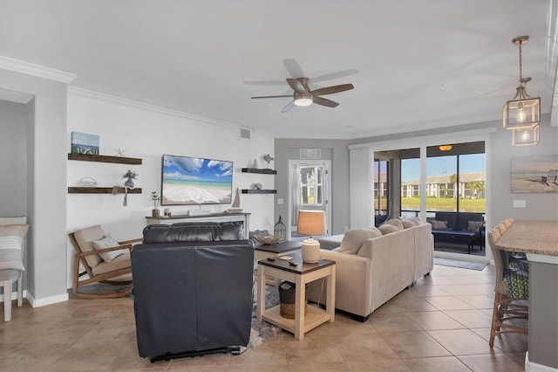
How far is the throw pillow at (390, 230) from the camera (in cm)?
364.5
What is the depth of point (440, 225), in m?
6.70
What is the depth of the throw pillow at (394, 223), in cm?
398.4
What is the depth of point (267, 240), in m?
4.18
